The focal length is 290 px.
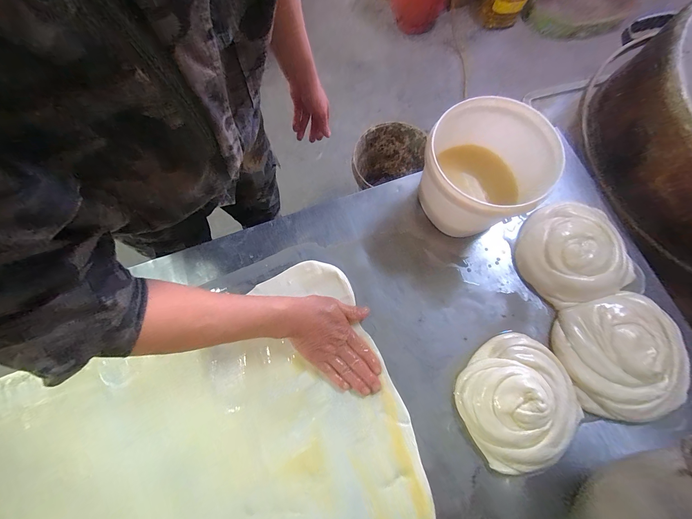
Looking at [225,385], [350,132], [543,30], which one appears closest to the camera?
[225,385]

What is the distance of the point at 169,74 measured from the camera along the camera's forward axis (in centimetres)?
19.3

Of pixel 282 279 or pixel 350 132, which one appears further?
pixel 350 132

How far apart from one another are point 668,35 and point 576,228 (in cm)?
42.0

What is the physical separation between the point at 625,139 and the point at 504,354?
52.4 cm

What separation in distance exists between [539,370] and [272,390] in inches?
16.71

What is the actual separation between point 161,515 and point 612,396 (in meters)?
0.716

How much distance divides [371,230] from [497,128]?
0.291 m

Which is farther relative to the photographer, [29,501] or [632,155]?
[632,155]

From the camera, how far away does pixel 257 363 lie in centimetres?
49.0

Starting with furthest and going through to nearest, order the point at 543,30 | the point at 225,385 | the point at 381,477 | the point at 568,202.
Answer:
the point at 543,30
the point at 568,202
the point at 225,385
the point at 381,477

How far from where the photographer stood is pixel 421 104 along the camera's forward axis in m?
1.655

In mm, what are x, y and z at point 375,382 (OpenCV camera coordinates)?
(47, 197, 466)

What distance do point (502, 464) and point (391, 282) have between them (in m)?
0.317

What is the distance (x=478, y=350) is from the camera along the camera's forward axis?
1.589 ft

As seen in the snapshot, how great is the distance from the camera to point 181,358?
0.490m

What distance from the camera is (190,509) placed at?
1.463 ft

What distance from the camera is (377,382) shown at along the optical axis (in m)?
0.467

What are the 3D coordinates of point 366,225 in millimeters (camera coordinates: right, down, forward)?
(40, -64, 555)

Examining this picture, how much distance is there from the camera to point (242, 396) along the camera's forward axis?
0.484 m

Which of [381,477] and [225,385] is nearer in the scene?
[381,477]

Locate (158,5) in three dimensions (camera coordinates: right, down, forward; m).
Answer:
(-0.108, -0.147, 0.168)

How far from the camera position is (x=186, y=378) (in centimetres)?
48.7
